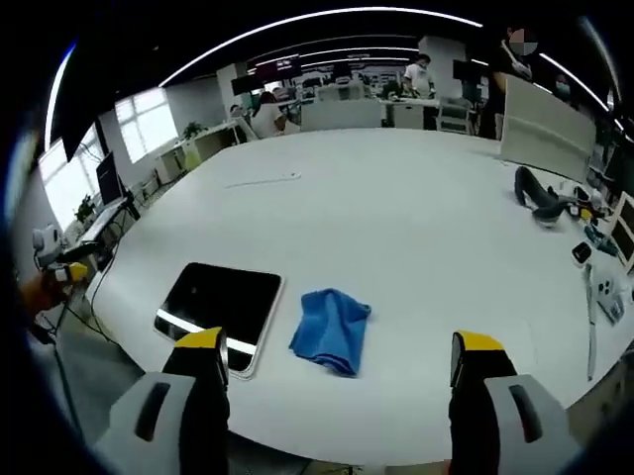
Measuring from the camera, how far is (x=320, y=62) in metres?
3.032

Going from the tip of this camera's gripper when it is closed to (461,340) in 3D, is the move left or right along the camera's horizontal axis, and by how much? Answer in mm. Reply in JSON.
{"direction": "right", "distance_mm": 53}

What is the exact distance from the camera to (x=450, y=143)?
70.9 centimetres

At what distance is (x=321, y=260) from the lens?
0.325 metres

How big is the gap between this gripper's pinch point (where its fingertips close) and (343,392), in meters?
0.122

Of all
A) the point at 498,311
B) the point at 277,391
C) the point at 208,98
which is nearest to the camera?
the point at 277,391

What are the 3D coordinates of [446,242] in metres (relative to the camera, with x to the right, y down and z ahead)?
(0.205, 0.003, 0.321)

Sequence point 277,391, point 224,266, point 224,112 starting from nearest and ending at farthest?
1. point 277,391
2. point 224,266
3. point 224,112

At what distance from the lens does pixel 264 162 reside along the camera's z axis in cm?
70.2

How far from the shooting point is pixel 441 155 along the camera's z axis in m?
0.610

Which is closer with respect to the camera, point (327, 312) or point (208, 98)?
point (327, 312)

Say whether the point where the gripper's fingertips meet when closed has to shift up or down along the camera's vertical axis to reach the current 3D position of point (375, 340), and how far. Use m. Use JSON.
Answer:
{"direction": "down", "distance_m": 0.063}

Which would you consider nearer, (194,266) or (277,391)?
(277,391)

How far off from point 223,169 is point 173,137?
4.980 meters

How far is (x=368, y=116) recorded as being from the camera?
1.005 m

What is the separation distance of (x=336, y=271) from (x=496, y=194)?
487 mm

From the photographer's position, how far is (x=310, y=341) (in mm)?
222

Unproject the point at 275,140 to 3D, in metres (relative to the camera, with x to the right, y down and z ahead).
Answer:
(-0.265, -0.516, 0.949)

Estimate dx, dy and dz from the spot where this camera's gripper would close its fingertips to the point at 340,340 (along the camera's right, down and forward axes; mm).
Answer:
(2, 52, 78)

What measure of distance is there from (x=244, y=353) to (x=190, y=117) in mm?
5876

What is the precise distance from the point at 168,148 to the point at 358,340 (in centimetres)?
569.7

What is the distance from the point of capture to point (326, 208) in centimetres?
43.1

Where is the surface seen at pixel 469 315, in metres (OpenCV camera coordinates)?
(0.191, 0.100, 0.222)

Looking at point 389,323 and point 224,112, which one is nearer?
point 389,323

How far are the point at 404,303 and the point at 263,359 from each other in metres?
0.195

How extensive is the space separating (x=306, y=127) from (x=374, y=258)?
108.2 centimetres

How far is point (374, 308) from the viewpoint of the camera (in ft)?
0.838
